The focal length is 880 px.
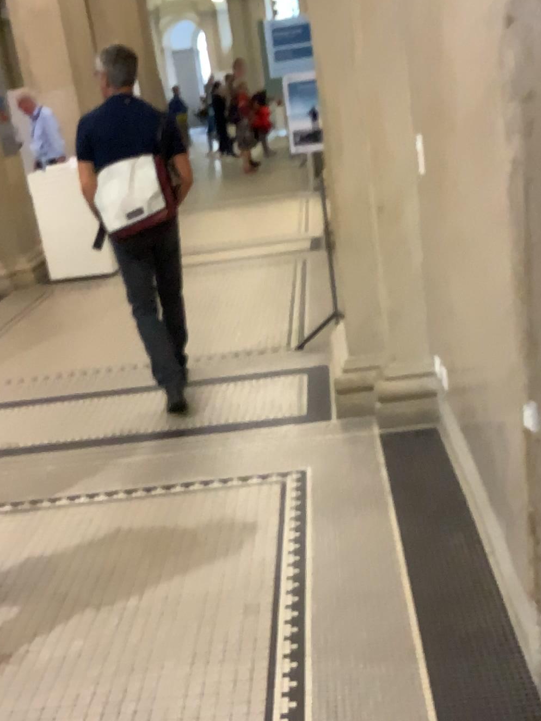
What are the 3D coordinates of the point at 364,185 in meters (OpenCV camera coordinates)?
(0.40, -0.75, 3.78)

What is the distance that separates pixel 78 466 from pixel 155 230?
129 cm

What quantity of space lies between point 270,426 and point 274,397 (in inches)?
14.0

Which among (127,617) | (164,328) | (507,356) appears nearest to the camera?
(507,356)

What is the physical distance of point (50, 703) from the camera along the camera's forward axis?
236 cm

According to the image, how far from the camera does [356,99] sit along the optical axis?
363cm

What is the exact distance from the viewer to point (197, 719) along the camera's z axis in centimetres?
222

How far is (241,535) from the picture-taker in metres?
3.10

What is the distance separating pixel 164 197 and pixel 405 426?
1648 mm

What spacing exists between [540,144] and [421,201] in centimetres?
180

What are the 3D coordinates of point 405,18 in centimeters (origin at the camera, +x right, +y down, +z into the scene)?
(45, -113, 291)

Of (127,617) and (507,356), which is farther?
(127,617)

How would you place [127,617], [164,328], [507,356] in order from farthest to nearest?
[164,328] → [127,617] → [507,356]

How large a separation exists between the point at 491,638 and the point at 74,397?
2.98 metres

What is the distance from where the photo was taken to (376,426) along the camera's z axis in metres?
3.90

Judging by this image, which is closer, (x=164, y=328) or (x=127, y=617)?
(x=127, y=617)

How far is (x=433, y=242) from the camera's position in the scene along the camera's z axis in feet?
10.9

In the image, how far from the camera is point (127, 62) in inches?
168

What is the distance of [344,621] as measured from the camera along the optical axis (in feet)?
8.33

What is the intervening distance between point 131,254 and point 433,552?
2.28 metres

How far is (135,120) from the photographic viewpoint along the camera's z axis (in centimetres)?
419

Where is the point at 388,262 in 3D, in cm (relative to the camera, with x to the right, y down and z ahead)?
(52, -43, 382)
